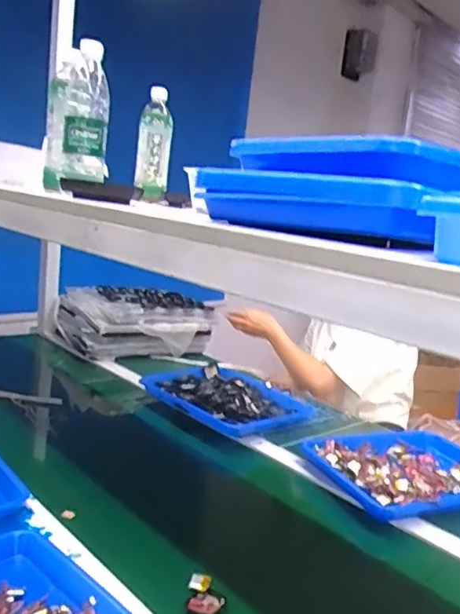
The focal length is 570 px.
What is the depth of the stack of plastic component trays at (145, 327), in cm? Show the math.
Endpoints: (56, 320), (216, 320)
Physical size ≈ 44.5 cm
Apparent size = 216 - 56 = 160 px
Distance = focal length × physical size / apparent size = 570 × 44.5 / 160 = 158.5 cm
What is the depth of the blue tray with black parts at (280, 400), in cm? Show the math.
Endpoints: (140, 380), (314, 415)
Physical size ≈ 38.7 cm
Apparent size = √((314 - 140)² + (415 - 380)²) = 177 px
Distance = focal length × physical size / apparent size = 570 × 38.7 / 177 = 124.6 cm
